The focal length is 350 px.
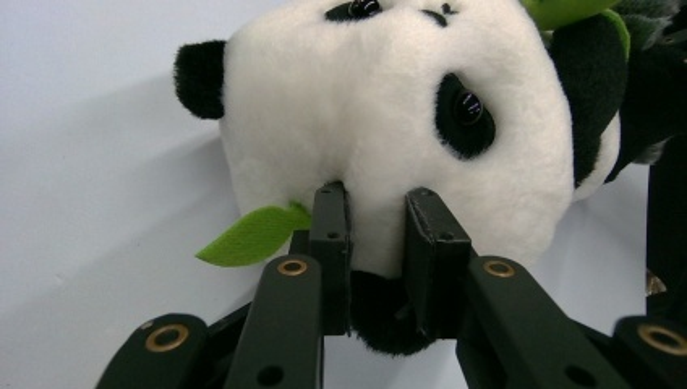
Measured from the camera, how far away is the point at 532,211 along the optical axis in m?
0.104

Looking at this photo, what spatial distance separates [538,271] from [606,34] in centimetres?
15.1

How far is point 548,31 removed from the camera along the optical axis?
0.462 feet

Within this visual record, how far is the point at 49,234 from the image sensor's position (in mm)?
124

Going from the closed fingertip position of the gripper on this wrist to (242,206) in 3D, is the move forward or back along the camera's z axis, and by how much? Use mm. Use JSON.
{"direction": "forward", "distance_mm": 35}

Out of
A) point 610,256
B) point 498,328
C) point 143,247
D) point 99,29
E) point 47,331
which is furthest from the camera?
point 610,256

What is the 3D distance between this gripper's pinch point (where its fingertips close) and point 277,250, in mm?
42

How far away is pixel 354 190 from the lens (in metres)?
0.102

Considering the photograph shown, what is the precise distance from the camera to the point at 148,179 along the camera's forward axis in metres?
0.149

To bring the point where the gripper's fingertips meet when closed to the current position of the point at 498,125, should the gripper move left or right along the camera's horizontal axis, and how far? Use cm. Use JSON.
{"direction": "right", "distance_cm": 3.4}

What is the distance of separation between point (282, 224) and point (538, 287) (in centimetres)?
8.3

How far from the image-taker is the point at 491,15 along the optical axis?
10.7 centimetres

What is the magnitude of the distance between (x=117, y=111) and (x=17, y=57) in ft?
0.142

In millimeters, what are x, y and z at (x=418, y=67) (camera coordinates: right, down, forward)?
(23, -40, 110)

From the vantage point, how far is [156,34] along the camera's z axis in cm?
19.0

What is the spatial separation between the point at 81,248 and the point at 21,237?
0.018 m

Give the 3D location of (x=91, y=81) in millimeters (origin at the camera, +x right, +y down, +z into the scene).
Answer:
(-115, -52, 160)

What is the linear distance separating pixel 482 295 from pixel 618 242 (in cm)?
31.5

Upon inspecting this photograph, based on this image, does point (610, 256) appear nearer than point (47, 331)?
No

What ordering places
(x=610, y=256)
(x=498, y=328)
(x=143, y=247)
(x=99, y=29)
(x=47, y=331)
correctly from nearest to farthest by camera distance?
(x=498, y=328) < (x=47, y=331) < (x=143, y=247) < (x=99, y=29) < (x=610, y=256)

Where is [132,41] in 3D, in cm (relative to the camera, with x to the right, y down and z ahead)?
(-11.0, -7.9, 18.1)

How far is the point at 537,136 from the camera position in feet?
0.318

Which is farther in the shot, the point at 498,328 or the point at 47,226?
the point at 47,226

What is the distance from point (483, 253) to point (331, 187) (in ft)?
0.169

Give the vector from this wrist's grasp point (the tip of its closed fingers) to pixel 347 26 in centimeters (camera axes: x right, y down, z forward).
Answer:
(-0.8, -6.5, 0.7)

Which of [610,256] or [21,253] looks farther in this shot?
[610,256]

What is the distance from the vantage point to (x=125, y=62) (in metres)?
0.173
